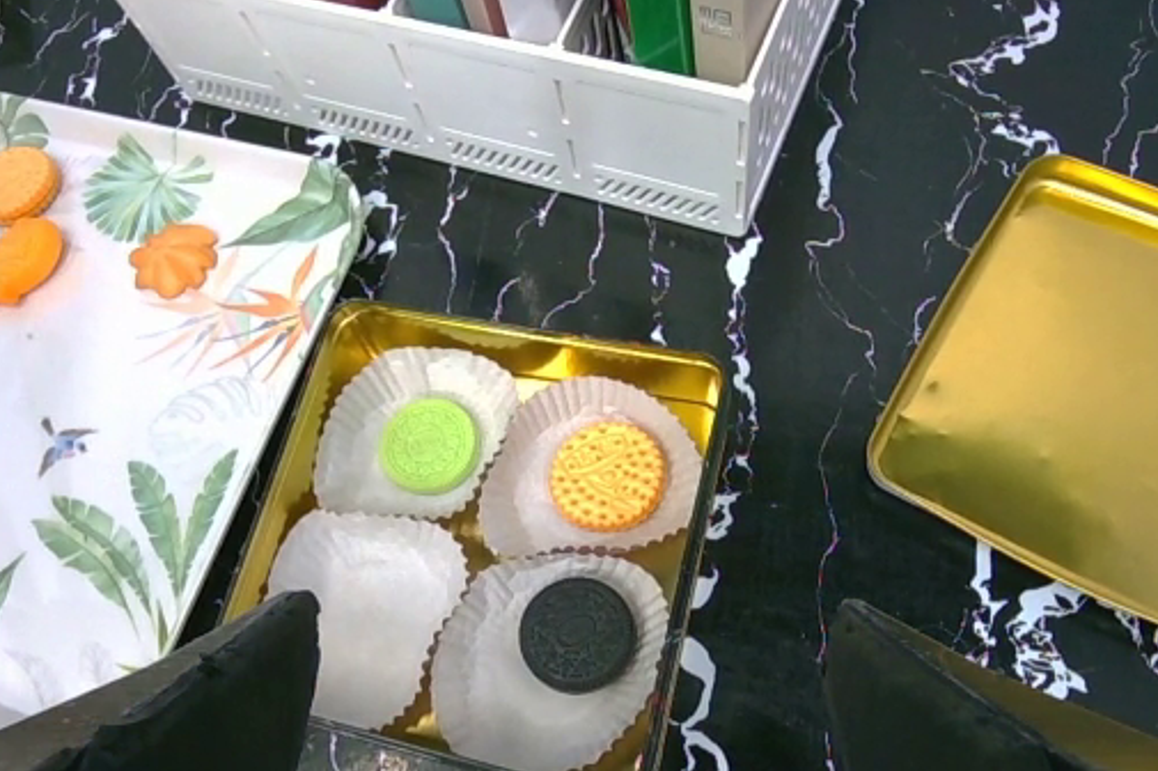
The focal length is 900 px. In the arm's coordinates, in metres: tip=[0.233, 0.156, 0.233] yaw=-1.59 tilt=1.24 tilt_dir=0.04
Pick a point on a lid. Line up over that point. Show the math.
Lid: pixel (1113, 405)
Spot straight below the gripper: (660, 737)
Offset right in the image ~ 0.189 m
Offset up in the image ~ 0.132 m
Image right, in the arm's axes = (cos(yaw), sin(yaw)) = (cos(-1.59), sin(-1.59)) = (-0.019, -1.000)
Image up, in the arm's axes = (-sin(yaw), cos(yaw)) = (1.000, -0.019)
Move = offset right * image right + offset up * image up = 0.189 * (-0.019, -1.000) + 0.132 * (1.000, -0.019) = (0.128, -0.192) m
Target = tip + move = (0.233, 0.156) + (0.128, -0.192) = (0.361, -0.036) m
Distance to move = sqrt(0.128**2 + (-0.192)**2) = 0.231 m
Lined up to begin with (within 0.02 m)? 0.231 >= 0.02, so no
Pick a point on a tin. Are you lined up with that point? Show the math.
Tin: pixel (542, 356)
Spot straight below the gripper: (660, 737)
Offset right in the image ~ -0.044 m
Offset up in the image ~ 0.160 m
Image right, in the arm's axes = (cos(yaw), sin(yaw)) = (cos(-1.59), sin(-1.59)) = (-0.019, -1.000)
Image up, in the arm's axes = (-sin(yaw), cos(yaw)) = (1.000, -0.019)
Move = offset right * image right + offset up * image up = -0.044 * (-0.019, -1.000) + 0.160 * (1.000, -0.019) = (0.161, 0.041) m
Target = tip + move = (0.233, 0.156) + (0.161, 0.041) = (0.394, 0.197) m
Distance to move = sqrt(0.161**2 + 0.041**2) = 0.166 m
Lined up (within 0.02 m)? 0.166 >= 0.02, so no
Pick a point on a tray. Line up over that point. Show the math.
Tray: pixel (83, 473)
Spot straight below the gripper: (660, 737)
Offset right in the image ~ -0.271 m
Offset up in the image ~ 0.132 m
Image right, in the arm's axes = (cos(yaw), sin(yaw)) = (cos(-1.59), sin(-1.59)) = (-0.019, -1.000)
Image up, in the arm's axes = (-sin(yaw), cos(yaw)) = (1.000, -0.019)
Move = offset right * image right + offset up * image up = -0.271 * (-0.019, -1.000) + 0.132 * (1.000, -0.019) = (0.137, 0.268) m
Target = tip + move = (0.233, 0.156) + (0.137, 0.268) = (0.370, 0.424) m
Distance to move = sqrt(0.137**2 + 0.268**2) = 0.301 m
Lined up to begin with (within 0.02 m)? 0.301 >= 0.02, so no
